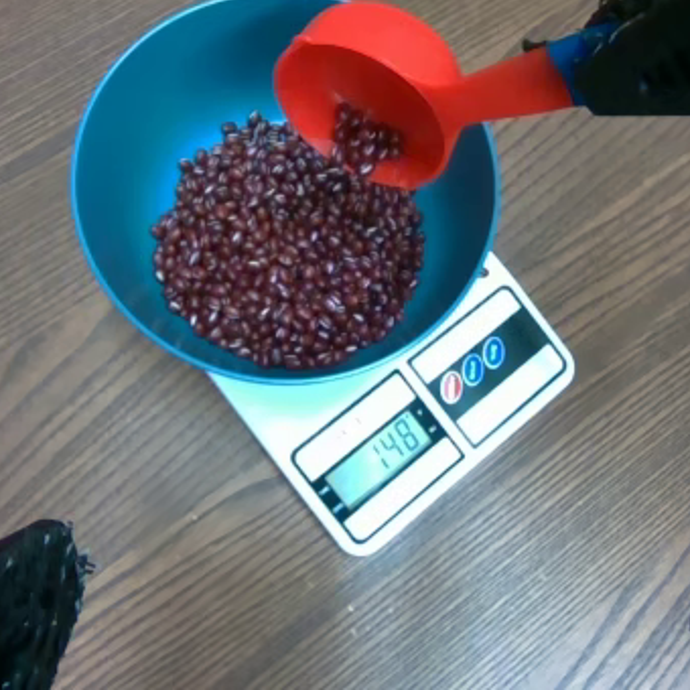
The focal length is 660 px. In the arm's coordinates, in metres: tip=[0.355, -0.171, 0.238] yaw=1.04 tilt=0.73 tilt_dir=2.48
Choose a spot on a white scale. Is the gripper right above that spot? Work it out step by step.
White scale: pixel (380, 435)
Spot straight below the gripper: (344, 521)
Error right in the picture ≈ 0.017 m
Error up in the picture ≈ 0.041 m
Picture right, in the arm's axes = (cos(yaw), sin(yaw)) = (cos(1.04), sin(1.04)) = (0.506, 0.862)
Picture up, in the arm's axes = (-sin(yaw), cos(yaw)) = (-0.862, 0.506)
Move = error right × picture right + error up × picture up = 0.017 × (0.506, 0.862) + 0.041 × (-0.862, 0.506) = (-0.027, 0.035) m
Goal = tip + move = (0.355, -0.171) + (-0.027, 0.035) = (0.328, -0.136) m
Length of the move = √((-0.027)² + 0.035²) = 0.044 m
Lined up (within 0.02 m)? 0.044 ≥ 0.02, so no
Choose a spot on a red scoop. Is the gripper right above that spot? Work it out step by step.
Red scoop: pixel (370, 59)
Spot straight below the gripper: (344, 521)
Error right in the picture ≈ -0.001 m
Error up in the picture ≈ 0.140 m
Picture right, in the arm's axes = (cos(yaw), sin(yaw)) = (cos(1.04), sin(1.04)) = (0.506, 0.862)
Picture up, in the arm's axes = (-sin(yaw), cos(yaw)) = (-0.862, 0.506)
Move = error right × picture right + error up × picture up = -0.001 × (0.506, 0.862) + 0.140 × (-0.862, 0.506) = (-0.121, 0.070) m
Goal = tip + move = (0.355, -0.171) + (-0.121, 0.070) = (0.234, -0.101) m
Length of the move = √((-0.121)² + 0.070²) = 0.140 m
Lined up (within 0.02 m)? 0.140 ≥ 0.02, so no
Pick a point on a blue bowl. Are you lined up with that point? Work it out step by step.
Blue bowl: pixel (185, 84)
Spot straight below the gripper: (344, 521)
Error right in the picture ≈ -0.078 m
Error up in the picture ≈ 0.188 m
Picture right, in the arm's axes = (cos(yaw), sin(yaw)) = (cos(1.04), sin(1.04)) = (0.506, 0.862)
Picture up, in the arm's axes = (-sin(yaw), cos(yaw)) = (-0.862, 0.506)
Move = error right × picture right + error up × picture up = -0.078 × (0.506, 0.862) + 0.188 × (-0.862, 0.506) = (-0.202, 0.028) m
Goal = tip + move = (0.355, -0.171) + (-0.202, 0.028) = (0.153, -0.143) m
Length of the move = √((-0.202)² + 0.028²) = 0.204 m
Lined up (within 0.02 m)? 0.204 ≥ 0.02, so no
